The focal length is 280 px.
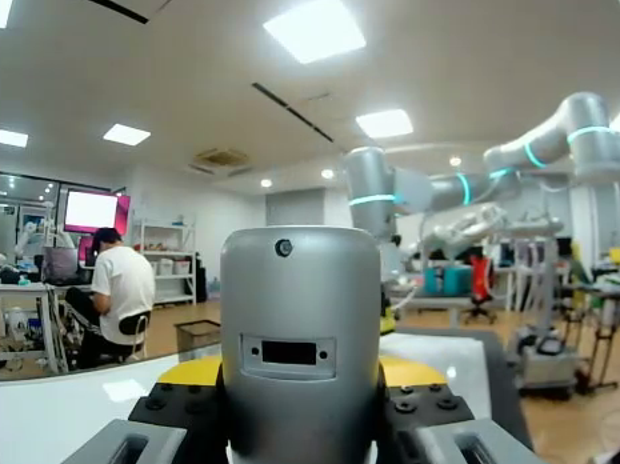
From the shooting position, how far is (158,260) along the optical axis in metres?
4.61

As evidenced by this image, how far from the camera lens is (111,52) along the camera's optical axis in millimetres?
1606

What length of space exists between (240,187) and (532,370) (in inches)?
230.68

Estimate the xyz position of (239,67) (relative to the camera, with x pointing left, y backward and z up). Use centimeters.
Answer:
(63.1, -218.4, 149.0)

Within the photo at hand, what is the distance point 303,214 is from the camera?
20.164 feet

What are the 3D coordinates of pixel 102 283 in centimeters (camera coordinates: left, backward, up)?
(112.4, -120.9, -27.2)

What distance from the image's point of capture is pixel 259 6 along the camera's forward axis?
1.46 metres

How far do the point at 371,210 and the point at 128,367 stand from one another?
57.6 centimetres

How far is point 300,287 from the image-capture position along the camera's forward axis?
7.3cm

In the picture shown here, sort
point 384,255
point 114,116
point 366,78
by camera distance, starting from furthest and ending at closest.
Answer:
1. point 114,116
2. point 366,78
3. point 384,255

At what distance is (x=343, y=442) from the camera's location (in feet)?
0.22

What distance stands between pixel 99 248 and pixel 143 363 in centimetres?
140.8

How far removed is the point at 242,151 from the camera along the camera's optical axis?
4239mm

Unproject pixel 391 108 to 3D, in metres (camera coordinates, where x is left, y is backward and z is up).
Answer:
(-0.934, -2.938, 1.420)

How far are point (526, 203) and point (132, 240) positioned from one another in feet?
23.06

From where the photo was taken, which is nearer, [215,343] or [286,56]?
[215,343]

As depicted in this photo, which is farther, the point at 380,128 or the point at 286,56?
the point at 380,128

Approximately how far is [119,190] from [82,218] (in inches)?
140.11

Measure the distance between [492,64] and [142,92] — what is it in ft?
11.33

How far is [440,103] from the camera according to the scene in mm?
2691

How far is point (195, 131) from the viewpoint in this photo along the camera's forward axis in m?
3.42

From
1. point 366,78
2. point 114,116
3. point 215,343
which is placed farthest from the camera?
point 114,116
